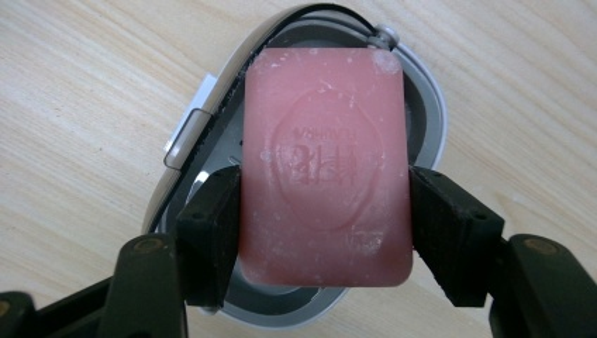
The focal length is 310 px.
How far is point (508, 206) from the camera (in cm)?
17.7
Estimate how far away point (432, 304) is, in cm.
18.9
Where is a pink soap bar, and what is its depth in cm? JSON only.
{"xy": [325, 199], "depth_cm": 8.8}
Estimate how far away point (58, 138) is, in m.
0.159
